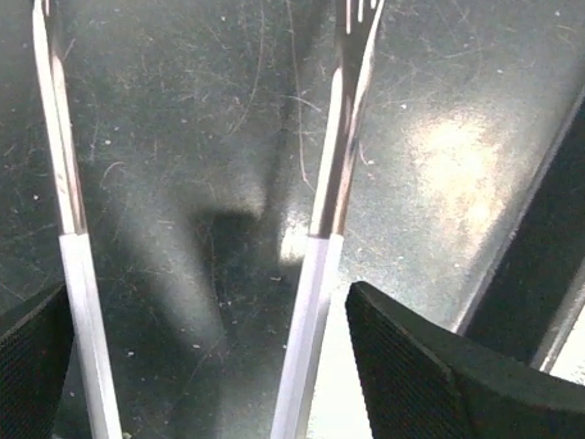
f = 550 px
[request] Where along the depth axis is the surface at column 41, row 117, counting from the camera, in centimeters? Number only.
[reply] 14.9
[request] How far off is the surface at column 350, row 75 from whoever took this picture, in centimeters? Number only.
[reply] 17.2
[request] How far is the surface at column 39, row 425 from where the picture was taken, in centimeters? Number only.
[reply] 11.0
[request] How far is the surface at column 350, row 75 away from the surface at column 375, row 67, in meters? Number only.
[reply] 0.008
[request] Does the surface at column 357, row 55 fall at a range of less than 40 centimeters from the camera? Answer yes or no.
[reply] yes
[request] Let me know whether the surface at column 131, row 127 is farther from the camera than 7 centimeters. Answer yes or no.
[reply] yes
